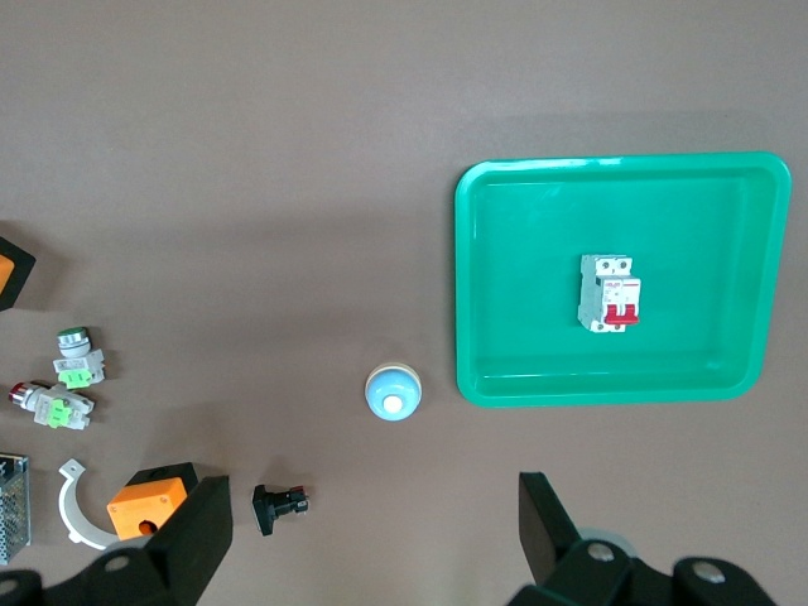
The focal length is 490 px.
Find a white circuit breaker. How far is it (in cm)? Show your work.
Position in the image: (610, 289)
Edges: (580, 292), (638, 295)
Apparent size = √((638 − 580)² + (295 − 292)²) = 58 px
Actual size ≈ 6.0 cm
Depth = focal length × actual size ÷ apparent size = 490 × 6.0 ÷ 58 = 50.7 cm
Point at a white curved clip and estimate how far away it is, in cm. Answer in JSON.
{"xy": [82, 530], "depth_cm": 60.4}
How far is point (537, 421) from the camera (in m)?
0.58
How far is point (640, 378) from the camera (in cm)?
55.2
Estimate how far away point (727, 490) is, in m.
0.60
